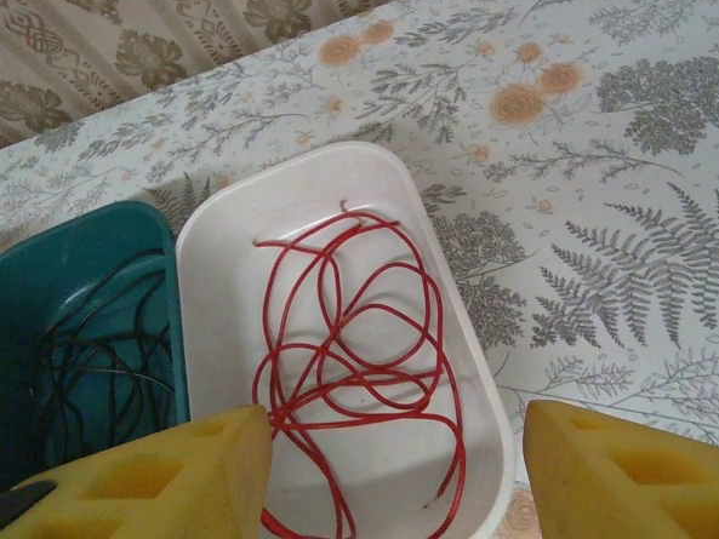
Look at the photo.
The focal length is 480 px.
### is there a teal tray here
yes

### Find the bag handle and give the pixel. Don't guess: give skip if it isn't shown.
skip

